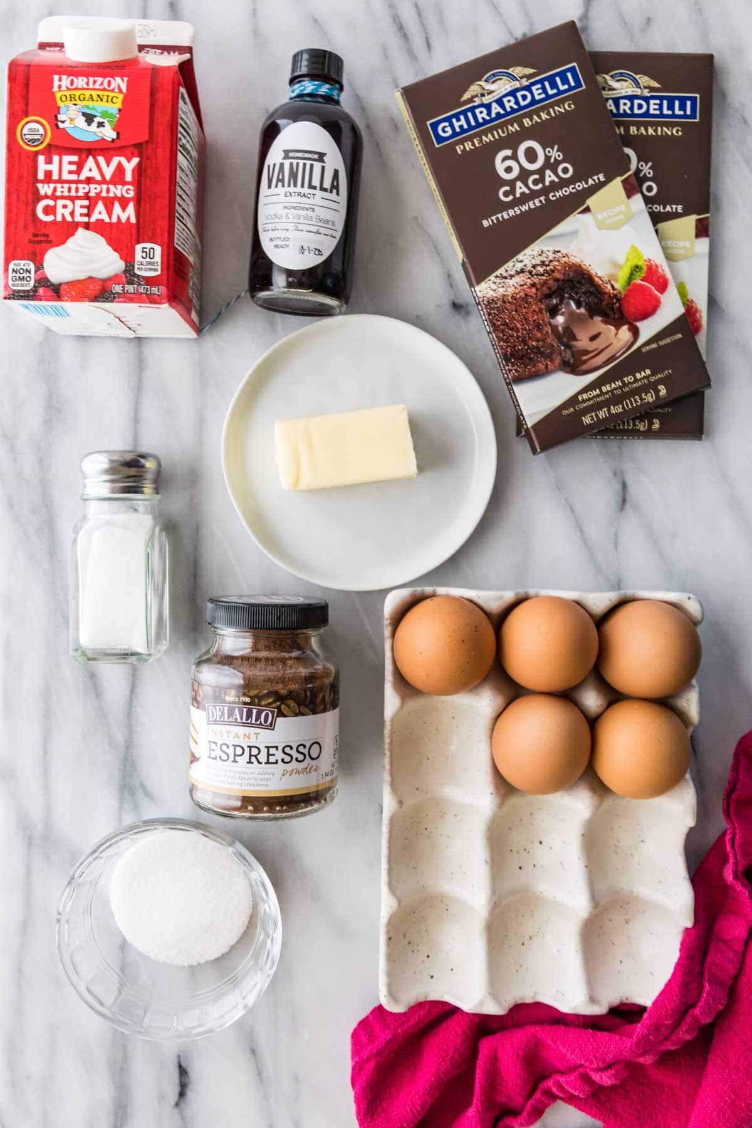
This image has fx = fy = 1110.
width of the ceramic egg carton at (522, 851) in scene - 14 cm
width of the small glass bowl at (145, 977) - 10 cm
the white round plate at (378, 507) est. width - 12 cm
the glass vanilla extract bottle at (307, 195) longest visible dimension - 11 cm
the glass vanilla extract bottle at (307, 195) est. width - 4 cm
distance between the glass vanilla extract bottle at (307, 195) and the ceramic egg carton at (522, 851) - 29 cm
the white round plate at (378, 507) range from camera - 49 cm
